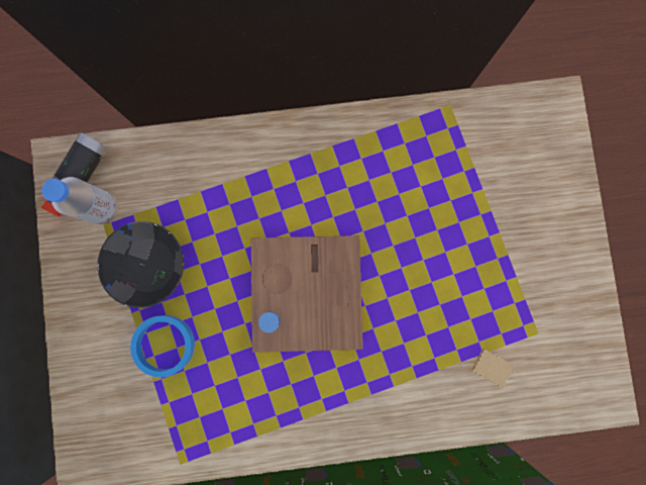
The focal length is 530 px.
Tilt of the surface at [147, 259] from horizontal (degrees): 0°
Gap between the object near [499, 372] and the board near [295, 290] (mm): 177 mm
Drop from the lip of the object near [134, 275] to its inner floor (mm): 34 mm
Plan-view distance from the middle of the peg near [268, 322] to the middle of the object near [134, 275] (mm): 216 mm
